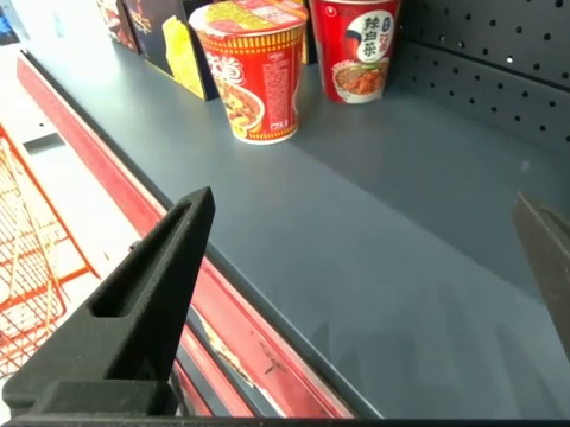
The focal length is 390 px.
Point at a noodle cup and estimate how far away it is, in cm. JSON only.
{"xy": [354, 23], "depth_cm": 35.5}
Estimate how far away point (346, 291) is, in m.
0.24
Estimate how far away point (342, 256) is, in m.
0.26
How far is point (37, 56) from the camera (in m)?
0.50
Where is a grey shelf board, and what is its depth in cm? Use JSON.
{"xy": [365, 241], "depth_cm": 26.6}
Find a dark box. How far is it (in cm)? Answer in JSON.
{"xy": [166, 37], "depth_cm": 42.1}
